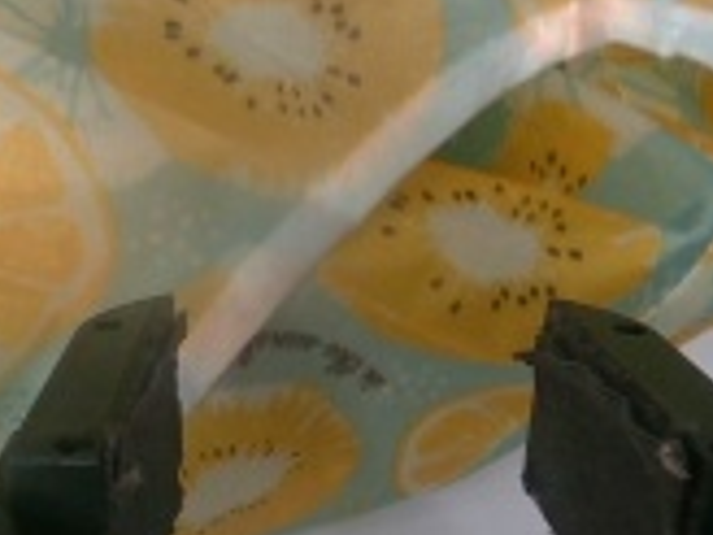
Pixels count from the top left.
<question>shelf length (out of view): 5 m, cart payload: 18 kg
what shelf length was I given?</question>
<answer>The shelf length given is 5 m.</answer>
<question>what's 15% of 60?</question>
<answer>It's 9</answer>
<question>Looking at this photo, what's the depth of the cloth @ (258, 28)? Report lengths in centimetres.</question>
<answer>~13.3 cm</answer>
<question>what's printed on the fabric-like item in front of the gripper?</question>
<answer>It has a print of yellow-orange fruit slices on a pale green background.</answer>
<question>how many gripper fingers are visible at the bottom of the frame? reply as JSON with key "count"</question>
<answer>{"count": 2}</answer>
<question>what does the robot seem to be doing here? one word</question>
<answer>Grasping</answer>
